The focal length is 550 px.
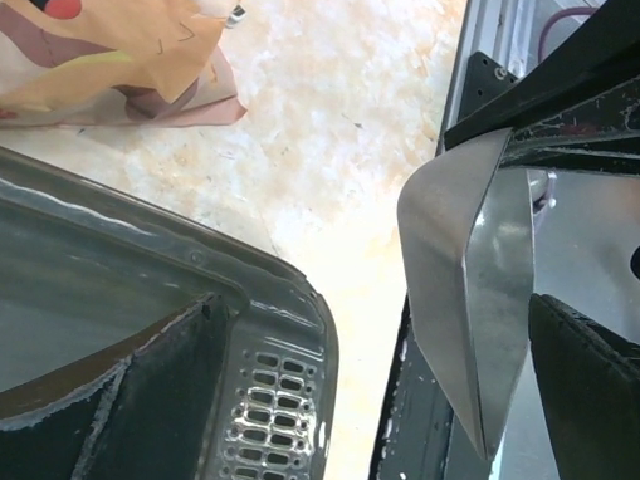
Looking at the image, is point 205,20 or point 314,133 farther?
point 314,133

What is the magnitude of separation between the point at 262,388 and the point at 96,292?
0.403 ft

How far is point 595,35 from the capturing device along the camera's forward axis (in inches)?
6.05

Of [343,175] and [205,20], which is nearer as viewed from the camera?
[205,20]

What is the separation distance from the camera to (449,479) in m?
0.439

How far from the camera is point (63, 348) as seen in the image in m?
0.332

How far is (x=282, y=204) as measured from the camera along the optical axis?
0.422 meters

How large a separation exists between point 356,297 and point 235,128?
0.527 ft

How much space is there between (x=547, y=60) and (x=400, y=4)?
1.291 ft

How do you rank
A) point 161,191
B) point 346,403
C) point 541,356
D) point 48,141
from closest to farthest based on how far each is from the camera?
1. point 541,356
2. point 48,141
3. point 161,191
4. point 346,403

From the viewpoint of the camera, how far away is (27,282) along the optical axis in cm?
32.9

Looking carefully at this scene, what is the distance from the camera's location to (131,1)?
27.2cm

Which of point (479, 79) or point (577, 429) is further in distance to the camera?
point (479, 79)

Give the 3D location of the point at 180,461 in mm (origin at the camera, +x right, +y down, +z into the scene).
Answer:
(-30, 47, 119)

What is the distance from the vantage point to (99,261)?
1.131 feet

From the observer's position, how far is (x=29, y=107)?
0.303 m

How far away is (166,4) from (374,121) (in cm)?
23.8

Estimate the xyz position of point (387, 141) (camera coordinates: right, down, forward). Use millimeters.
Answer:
(62, -88, 484)

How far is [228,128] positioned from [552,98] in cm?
28.3

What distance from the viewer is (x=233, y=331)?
0.305 m

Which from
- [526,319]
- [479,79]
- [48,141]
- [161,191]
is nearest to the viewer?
[526,319]

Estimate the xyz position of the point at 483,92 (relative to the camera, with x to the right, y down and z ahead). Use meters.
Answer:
(0.169, -0.152, 0.544)
